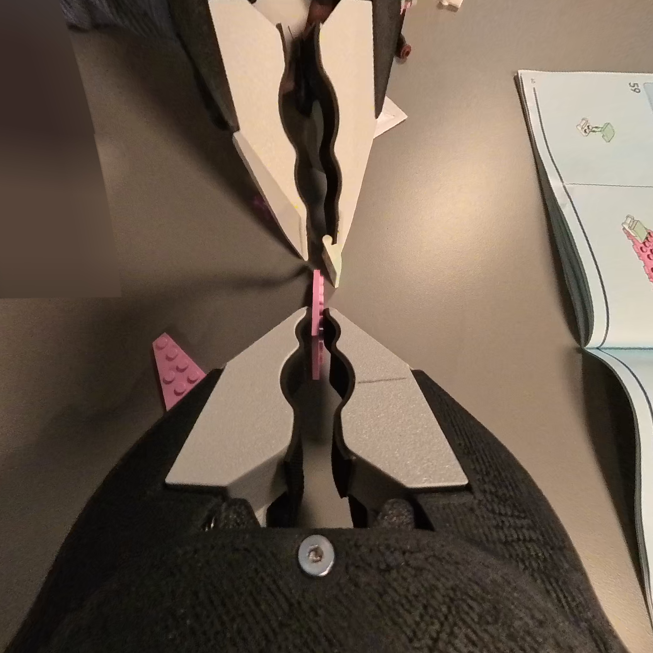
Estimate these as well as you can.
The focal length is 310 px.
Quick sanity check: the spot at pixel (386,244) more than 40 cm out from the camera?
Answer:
nope
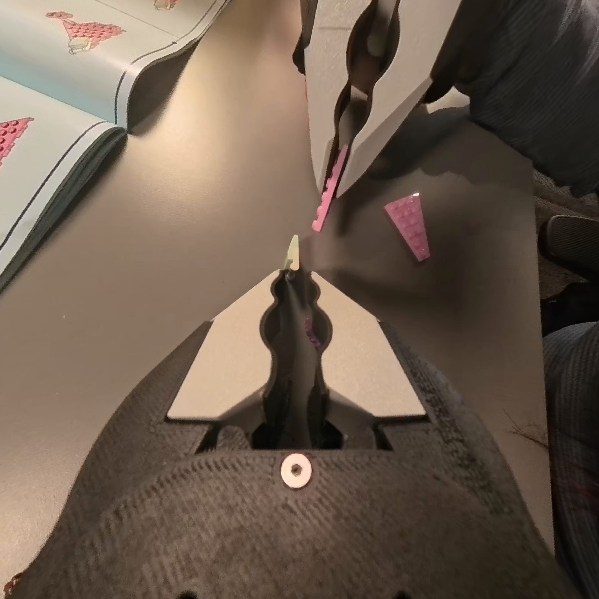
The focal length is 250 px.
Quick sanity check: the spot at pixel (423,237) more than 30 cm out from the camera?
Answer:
nope
